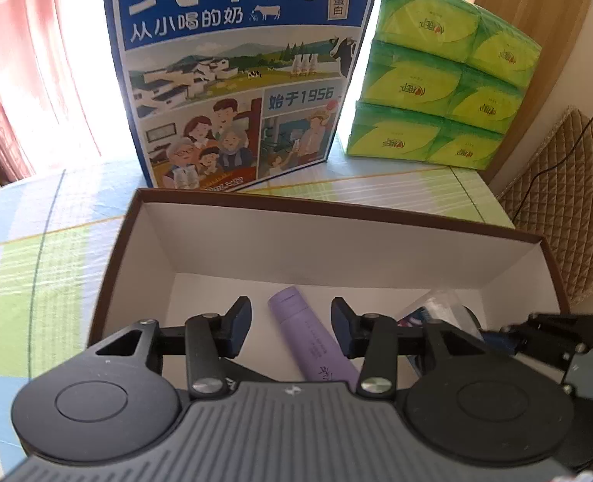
(1) Depth estimate for point (398, 276), please.
A) 4.8 in
B) 2.4 in
C) 9.4 in
Solution: C
(2) Depth estimate for point (102, 299), please.
A) 3.0 in
B) 4.9 in
Solution: B
(3) Depth estimate for point (156, 209), please.
A) 10.7 in
B) 6.7 in
Solution: B
